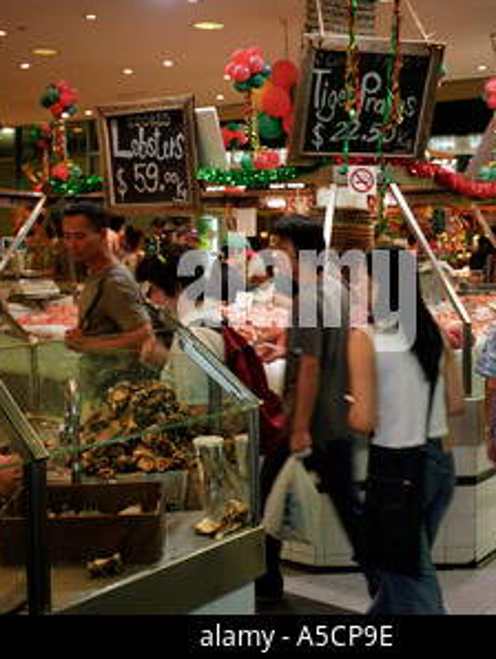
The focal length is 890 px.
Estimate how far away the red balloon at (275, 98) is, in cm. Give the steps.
Opposite edges: (276, 85), (276, 117)
Actual size: about 25.1 cm
Size in pixels = 117 - 85 = 32 px
Distance from the camera = focal length * actual size / size in pixels = 890 * 25.1 / 32 = 698.1 cm
